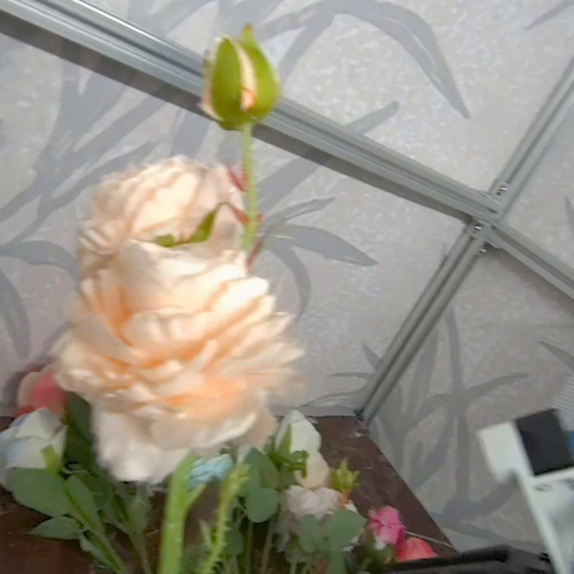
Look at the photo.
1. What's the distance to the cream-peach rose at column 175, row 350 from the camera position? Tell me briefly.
The cream-peach rose at column 175, row 350 sits about 151 millimetres away.
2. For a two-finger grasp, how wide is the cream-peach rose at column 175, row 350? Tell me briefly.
Around 60 millimetres across.
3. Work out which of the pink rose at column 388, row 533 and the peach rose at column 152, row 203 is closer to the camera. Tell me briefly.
The peach rose, by the look of it.
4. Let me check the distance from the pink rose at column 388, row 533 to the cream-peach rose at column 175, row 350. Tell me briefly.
Roughly 618 millimetres.
